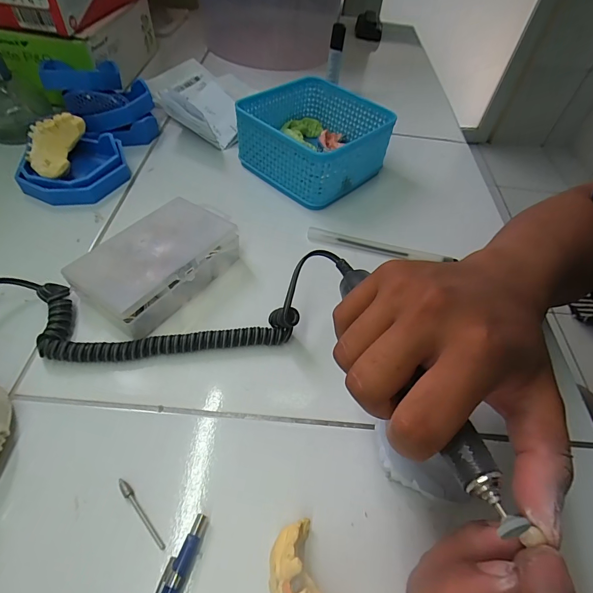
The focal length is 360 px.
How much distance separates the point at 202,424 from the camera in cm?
23.3

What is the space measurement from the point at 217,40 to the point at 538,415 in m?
0.85

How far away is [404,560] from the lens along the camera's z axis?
0.634ft

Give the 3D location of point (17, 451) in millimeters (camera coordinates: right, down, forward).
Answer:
(-167, 93, 213)

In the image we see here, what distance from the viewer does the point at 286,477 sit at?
0.712ft

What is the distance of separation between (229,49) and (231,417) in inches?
30.50

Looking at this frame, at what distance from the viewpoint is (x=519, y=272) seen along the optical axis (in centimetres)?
20.6

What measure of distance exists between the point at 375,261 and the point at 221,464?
0.22 m

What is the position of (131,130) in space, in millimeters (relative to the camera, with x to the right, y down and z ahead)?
(-183, -184, 401)

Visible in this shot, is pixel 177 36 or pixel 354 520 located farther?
pixel 177 36

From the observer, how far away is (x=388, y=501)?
0.21 m

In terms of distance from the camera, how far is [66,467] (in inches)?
8.31

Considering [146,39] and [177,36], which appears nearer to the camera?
[146,39]

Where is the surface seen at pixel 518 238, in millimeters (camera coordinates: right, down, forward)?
(162, -42, 259)

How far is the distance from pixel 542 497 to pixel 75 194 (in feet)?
1.31

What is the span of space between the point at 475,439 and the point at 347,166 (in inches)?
11.34

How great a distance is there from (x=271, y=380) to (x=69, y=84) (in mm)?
380

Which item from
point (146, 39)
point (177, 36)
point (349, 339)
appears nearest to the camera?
point (349, 339)

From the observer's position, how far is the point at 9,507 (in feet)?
0.64

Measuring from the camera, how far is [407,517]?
20.6 cm

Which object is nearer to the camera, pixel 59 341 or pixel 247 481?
pixel 247 481

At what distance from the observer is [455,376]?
5.56 inches

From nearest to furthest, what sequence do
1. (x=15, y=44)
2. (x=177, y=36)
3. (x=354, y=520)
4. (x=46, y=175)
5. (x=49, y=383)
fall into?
(x=354, y=520) → (x=49, y=383) → (x=46, y=175) → (x=15, y=44) → (x=177, y=36)
